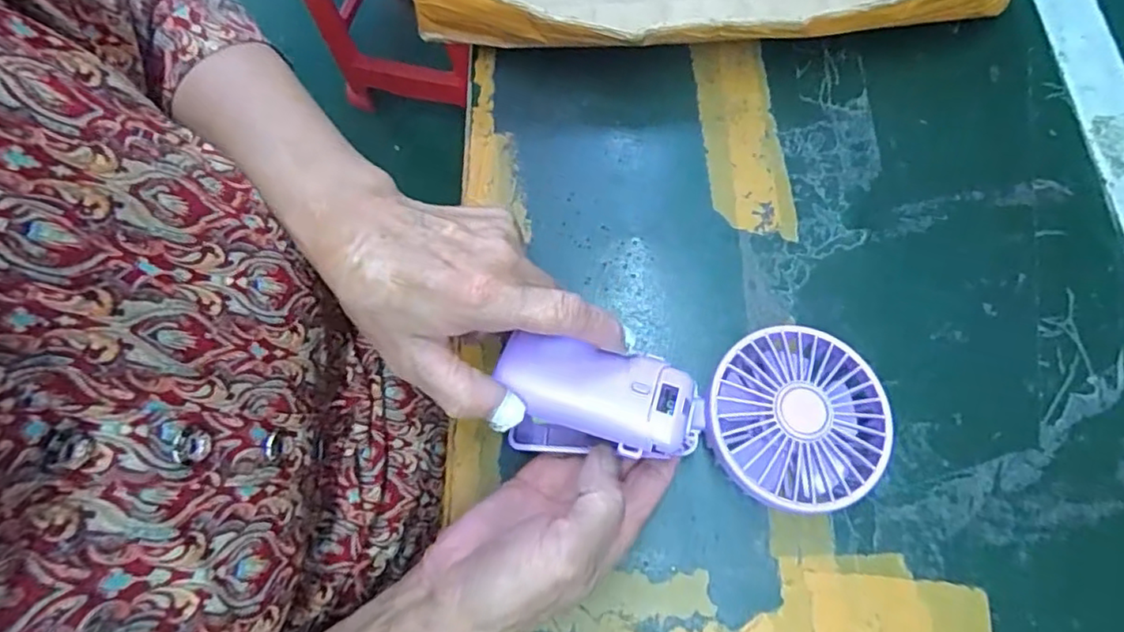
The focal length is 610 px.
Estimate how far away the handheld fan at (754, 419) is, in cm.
30.1
